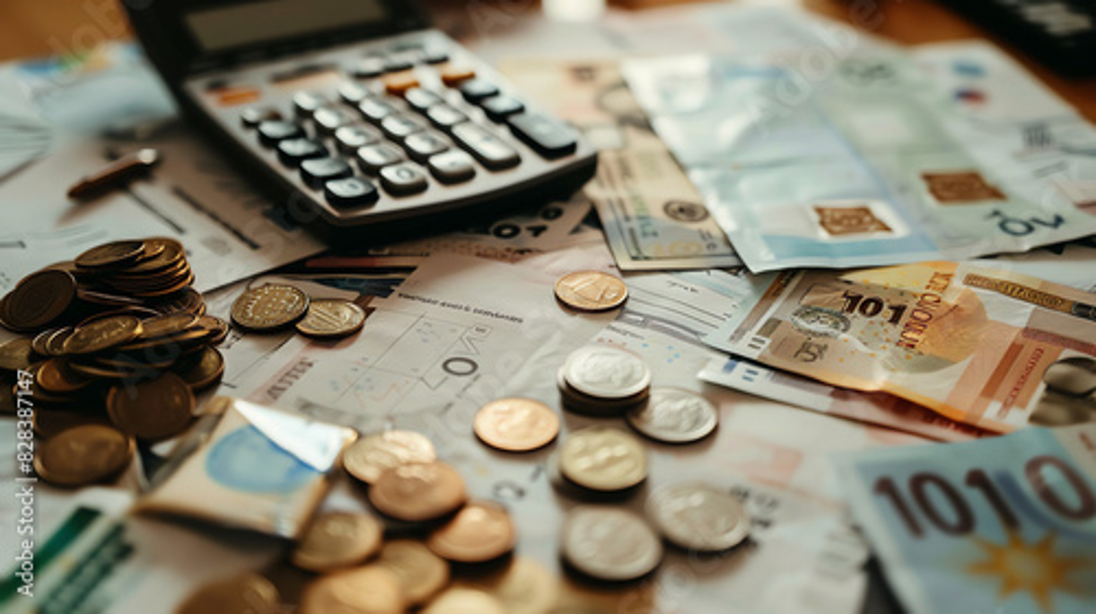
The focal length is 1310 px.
Question: For this image, determine the depth of the dime coin seen at (700,518). Answer in millimetres.
Answer: 276

Question: What's the range from the camera to the banknote seen at (630,169), in millimetres?
Answer: 400

Question: how far the gray calculator key seen at (485,145) from the banknote seen at (630,169)
Answer in millimetres.
Answer: 55

Question: Distance from the dime coin seen at (700,518) to the gold-colored coin seen at (84,457), in millimetres?
Answer: 137

